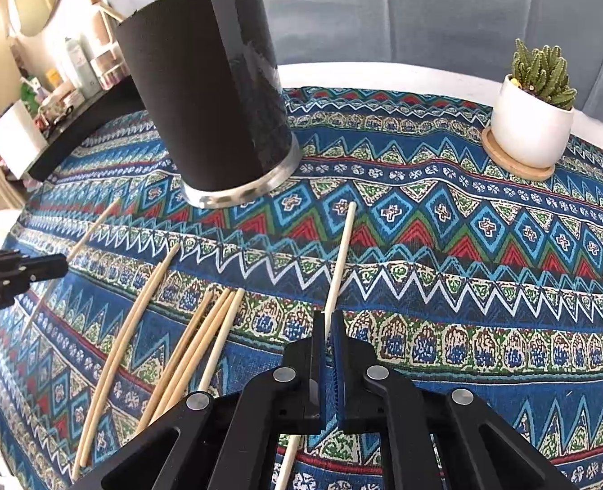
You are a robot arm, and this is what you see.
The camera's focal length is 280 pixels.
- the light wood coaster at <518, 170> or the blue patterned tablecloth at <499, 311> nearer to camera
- The blue patterned tablecloth.
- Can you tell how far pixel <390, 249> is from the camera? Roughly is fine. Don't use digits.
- Six inches.
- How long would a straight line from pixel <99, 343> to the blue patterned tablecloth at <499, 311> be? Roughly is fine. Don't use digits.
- Eleven inches.
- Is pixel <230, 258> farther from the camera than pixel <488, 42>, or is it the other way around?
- Pixel <488, 42>.
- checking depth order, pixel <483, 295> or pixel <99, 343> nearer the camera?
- Pixel <483, 295>.
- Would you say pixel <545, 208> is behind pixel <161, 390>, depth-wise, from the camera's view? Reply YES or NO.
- YES.
